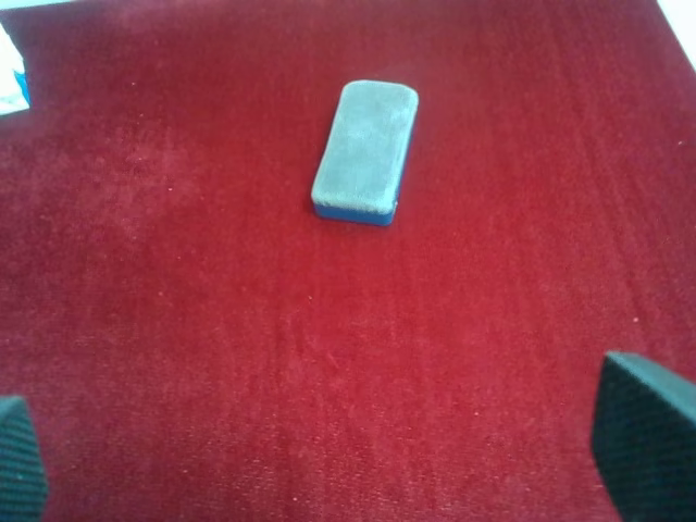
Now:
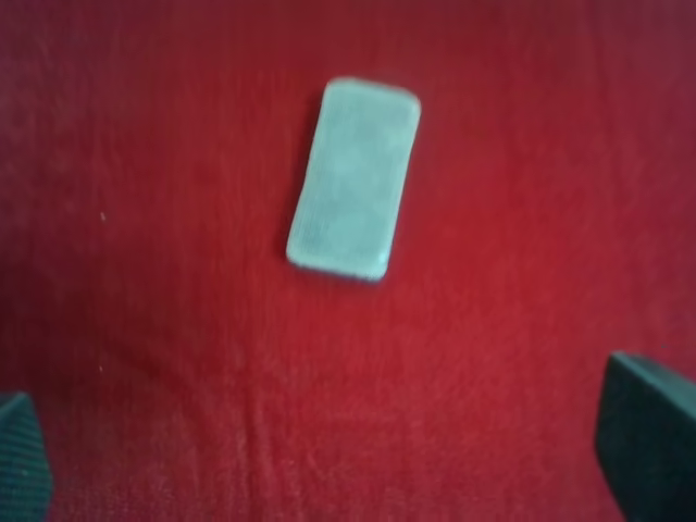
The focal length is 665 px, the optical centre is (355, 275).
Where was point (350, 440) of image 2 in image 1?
[365, 342]
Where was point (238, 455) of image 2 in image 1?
[269, 354]
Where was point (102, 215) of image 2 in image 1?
[169, 189]
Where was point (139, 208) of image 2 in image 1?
[198, 182]
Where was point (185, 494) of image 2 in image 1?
[224, 384]
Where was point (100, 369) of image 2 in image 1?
[160, 294]
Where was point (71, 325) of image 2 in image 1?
[139, 264]
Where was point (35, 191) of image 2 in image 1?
[119, 175]
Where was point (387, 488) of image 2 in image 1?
[397, 379]
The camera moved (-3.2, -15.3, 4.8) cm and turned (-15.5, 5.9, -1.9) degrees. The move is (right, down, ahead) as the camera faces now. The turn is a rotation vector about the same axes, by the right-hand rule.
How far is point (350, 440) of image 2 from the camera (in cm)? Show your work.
Same point in image 1: (365, 342)
Lens distortion: small
With the camera's turn undone = (365, 342) rotated by (15.5, -5.9, 1.9) degrees = (296, 160)
Shift in y = 160 - 440 = -280 px
Pixels from centre = 160 - 275 = -115 px
Depth = (focal length * move down - pixels from centre * move ahead) / shift = (665 * (-15.3) - (-115) * 4.8) / (-280) = (-10174.5 - (-552)) / (-280) = -9622.5 / (-280) = 34.4 cm
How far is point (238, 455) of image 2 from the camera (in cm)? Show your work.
Same point in image 1: (269, 354)
Lens distortion: small
With the camera's turn undone = (269, 354) rotated by (15.5, -5.9, 1.9) degrees = (198, 168)
Shift in y = 168 - 455 = -287 px
Pixels from centre = 168 - 275 = -107 px
Depth = (focal length * move down - pixels from centre * move ahead) / shift = (665 * (-15.3) - (-107) * 4.8) / (-287) = (-10174.5 - (-513.6)) / (-287) = -9660.9 / (-287) = 33.7 cm
